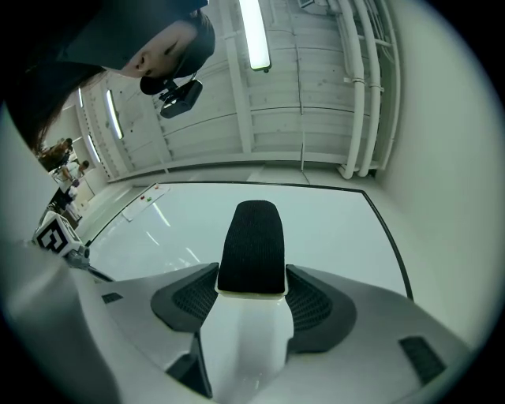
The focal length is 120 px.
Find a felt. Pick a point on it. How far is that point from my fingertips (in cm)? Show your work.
Where the fingertips would meet: pixel (245, 261), depth ≈ 10.7 cm
Felt: pixel (253, 241), depth ≈ 10.6 cm
Ahead = object depth - fingertip depth = 10.6 - 10.7 = -0.1 cm
Right of the fingertips ≈ 0.8 cm
Down from the fingertips ≈ -2.0 cm
Distance = √(ahead² + right² + down²) = √((-0.1)² + 0.8² + (-2.0)²) = 2.2 cm
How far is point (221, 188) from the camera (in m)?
0.504
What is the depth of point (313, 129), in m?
1.197
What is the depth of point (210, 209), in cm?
40.1
